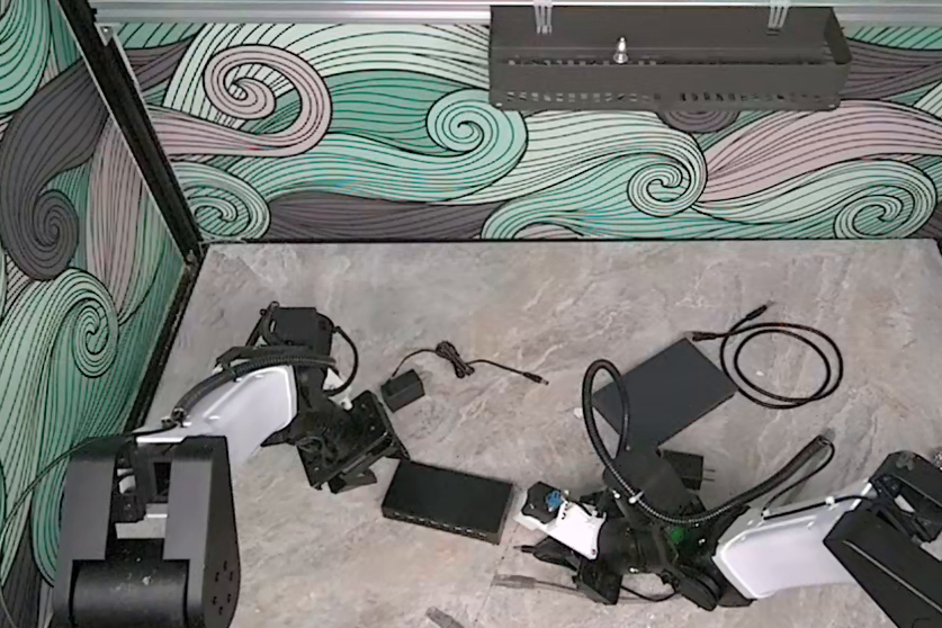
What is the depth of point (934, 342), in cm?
113.8
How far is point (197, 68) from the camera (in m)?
1.063
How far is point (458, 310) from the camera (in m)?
1.172
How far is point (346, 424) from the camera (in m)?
0.840
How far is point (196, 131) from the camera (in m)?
1.149
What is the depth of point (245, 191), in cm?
122.7
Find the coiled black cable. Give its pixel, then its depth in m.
(733, 339), 1.132 m
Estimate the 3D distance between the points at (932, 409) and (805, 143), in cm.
40.2
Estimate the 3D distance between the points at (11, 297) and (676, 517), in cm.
73.1
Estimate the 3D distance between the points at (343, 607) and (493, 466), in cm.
23.5
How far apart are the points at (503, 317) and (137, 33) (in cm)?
59.3
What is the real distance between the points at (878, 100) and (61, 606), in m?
1.076
